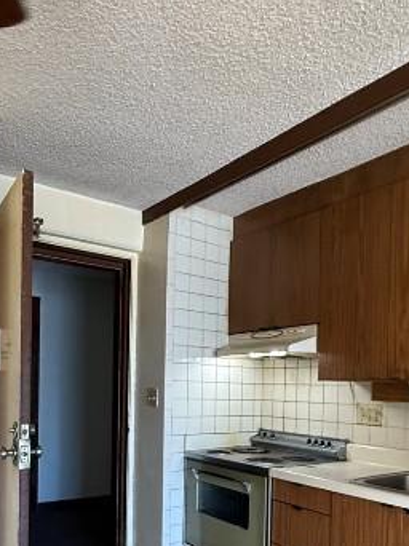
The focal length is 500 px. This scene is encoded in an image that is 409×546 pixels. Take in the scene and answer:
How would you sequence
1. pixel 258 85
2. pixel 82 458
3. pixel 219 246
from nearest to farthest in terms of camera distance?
pixel 258 85 → pixel 219 246 → pixel 82 458

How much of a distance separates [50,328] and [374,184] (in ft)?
11.9

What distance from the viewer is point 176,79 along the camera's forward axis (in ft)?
6.67

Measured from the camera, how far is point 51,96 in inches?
85.6

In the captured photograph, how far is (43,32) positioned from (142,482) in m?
2.32

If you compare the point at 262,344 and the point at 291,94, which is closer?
the point at 291,94

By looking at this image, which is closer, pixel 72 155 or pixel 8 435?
pixel 8 435

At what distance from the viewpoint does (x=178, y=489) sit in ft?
9.11

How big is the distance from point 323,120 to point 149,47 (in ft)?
2.50

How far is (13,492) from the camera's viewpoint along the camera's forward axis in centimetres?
188

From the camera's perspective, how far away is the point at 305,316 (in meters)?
2.66

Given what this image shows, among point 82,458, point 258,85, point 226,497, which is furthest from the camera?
point 82,458

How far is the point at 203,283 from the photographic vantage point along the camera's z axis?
3201mm

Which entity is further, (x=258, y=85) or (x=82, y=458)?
(x=82, y=458)

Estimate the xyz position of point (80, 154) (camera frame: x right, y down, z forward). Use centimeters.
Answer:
(-59, -52, 264)

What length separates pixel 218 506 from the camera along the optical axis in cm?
257

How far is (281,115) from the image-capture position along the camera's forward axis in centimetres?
228

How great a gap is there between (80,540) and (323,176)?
10.4ft

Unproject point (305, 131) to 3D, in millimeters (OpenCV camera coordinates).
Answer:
(431, -548, 2316)

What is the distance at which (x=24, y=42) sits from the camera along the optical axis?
1.86 metres

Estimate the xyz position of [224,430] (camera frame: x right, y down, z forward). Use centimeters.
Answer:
(13, 104, 308)

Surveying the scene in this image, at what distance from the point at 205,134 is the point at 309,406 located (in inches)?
63.7

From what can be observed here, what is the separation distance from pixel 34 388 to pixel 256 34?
3856 millimetres
